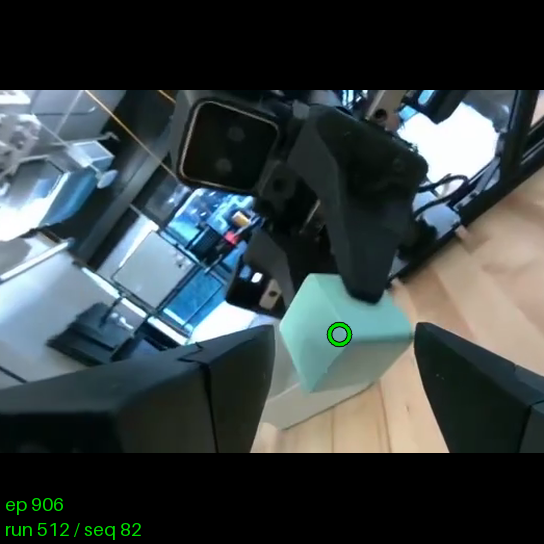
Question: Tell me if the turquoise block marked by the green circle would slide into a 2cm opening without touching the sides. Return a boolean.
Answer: false

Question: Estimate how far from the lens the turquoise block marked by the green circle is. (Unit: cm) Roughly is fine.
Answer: approx. 10cm

